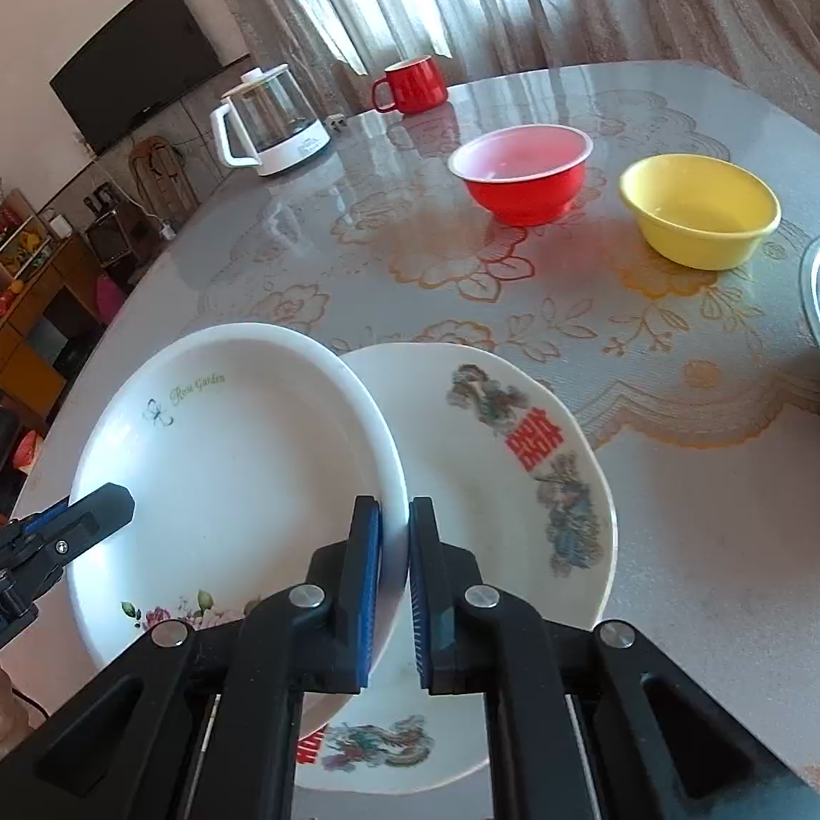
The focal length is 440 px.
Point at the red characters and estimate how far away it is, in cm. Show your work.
Pixel: (535, 437)
Endpoints: (515, 454), (551, 422)
Span in pixels = sqrt((551 - 515)^2 + (454 - 422)^2) = 48 px
Actual span ≈ 1.9 cm
Distance = focal length * actual span / span in pixels = 440 * 1.9 / 48 = 17.4 cm
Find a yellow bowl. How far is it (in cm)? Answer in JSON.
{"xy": [700, 220], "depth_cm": 24.9}
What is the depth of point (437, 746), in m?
0.109
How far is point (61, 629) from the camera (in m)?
0.233
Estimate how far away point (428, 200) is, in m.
0.400
